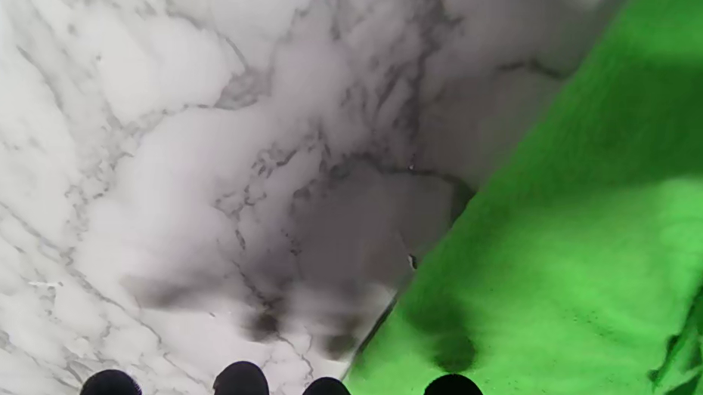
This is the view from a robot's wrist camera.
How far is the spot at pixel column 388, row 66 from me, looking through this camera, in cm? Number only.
9.3
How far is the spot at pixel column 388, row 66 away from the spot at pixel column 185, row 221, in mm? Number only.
80
